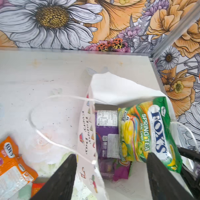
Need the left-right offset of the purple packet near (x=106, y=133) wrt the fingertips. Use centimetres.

1.4 centimetres left

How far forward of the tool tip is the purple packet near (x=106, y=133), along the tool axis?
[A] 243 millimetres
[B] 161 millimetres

B

